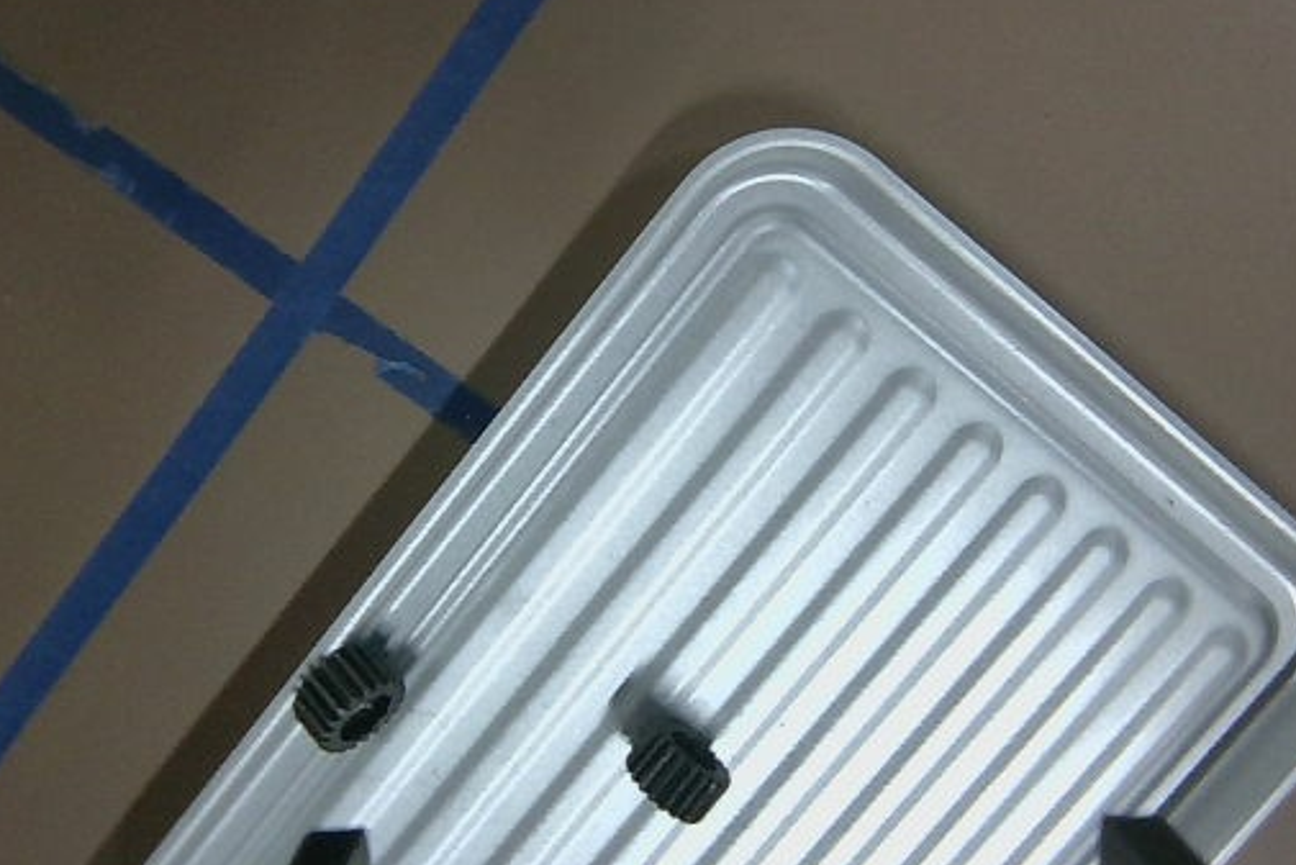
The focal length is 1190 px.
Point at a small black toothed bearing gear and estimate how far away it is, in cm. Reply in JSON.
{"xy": [352, 689], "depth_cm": 24.6}
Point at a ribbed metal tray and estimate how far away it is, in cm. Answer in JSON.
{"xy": [819, 494], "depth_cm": 26.4}
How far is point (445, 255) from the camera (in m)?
0.249
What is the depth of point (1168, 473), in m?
0.268
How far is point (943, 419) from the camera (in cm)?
26.3
